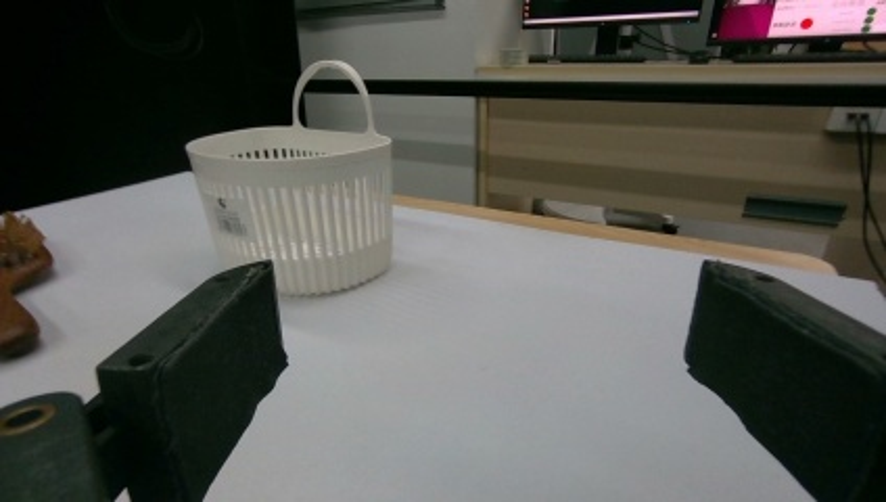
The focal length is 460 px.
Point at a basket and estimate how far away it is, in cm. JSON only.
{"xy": [297, 214], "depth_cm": 30.0}
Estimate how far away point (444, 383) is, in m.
0.239
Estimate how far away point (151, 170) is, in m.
1.117
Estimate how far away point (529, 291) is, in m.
0.332
